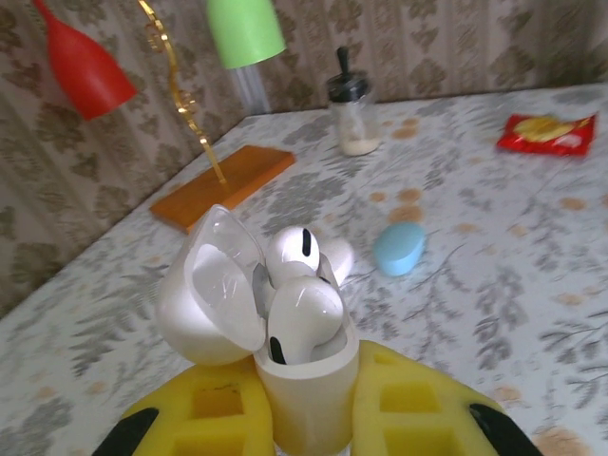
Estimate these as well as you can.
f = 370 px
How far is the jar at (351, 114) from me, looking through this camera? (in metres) 0.526m
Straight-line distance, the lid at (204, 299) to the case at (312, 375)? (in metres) 0.023m
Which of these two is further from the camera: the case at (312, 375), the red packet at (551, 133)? the red packet
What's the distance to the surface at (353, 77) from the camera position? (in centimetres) 50.6cm
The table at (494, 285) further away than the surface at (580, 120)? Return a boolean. false
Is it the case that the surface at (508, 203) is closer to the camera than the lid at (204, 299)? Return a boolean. false
